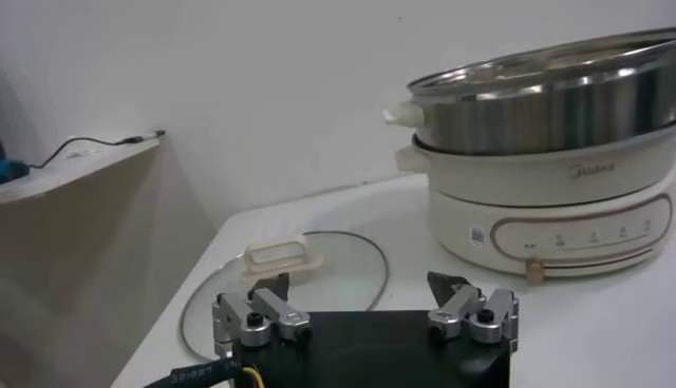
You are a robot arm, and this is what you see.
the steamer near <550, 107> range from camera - 29.9 centimeters
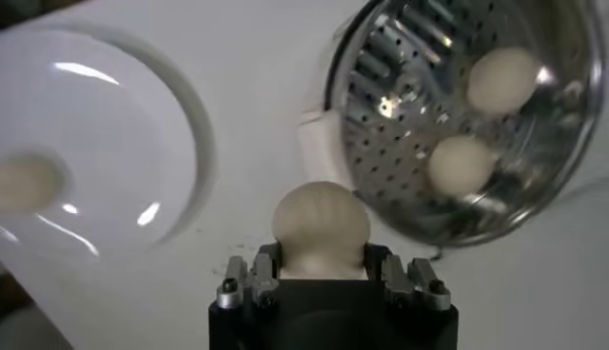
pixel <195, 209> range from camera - 50.4 centimeters
